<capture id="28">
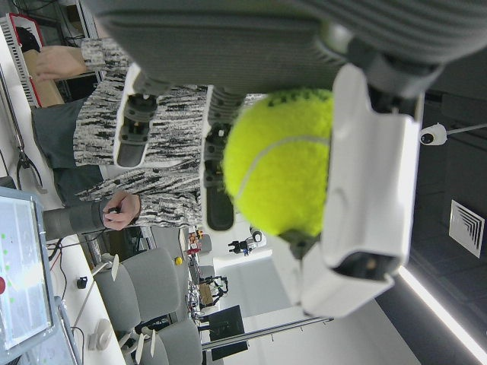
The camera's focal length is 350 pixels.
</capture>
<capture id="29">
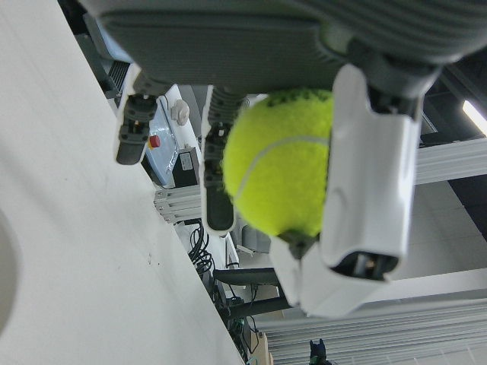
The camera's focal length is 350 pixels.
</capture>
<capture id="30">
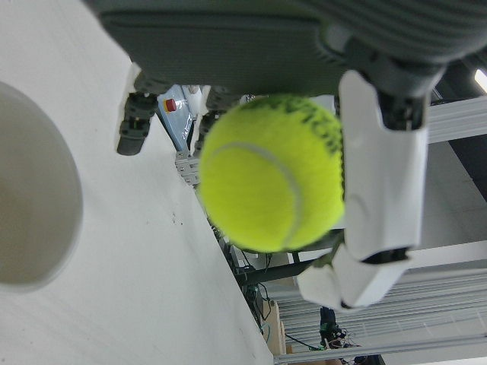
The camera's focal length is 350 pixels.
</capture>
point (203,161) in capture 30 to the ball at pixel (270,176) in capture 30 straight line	3cm
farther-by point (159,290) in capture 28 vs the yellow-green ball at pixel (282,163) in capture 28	215cm
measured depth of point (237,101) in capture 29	17cm
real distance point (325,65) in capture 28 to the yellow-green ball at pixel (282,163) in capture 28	3cm
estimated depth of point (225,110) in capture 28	17cm
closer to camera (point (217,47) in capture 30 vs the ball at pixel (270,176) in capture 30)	point (217,47) in capture 30
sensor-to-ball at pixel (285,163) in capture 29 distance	11cm
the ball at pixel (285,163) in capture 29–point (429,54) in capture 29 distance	5cm
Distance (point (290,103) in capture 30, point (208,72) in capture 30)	3cm
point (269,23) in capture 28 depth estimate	8cm
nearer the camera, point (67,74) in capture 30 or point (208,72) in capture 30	point (208,72) in capture 30
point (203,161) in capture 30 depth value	12cm
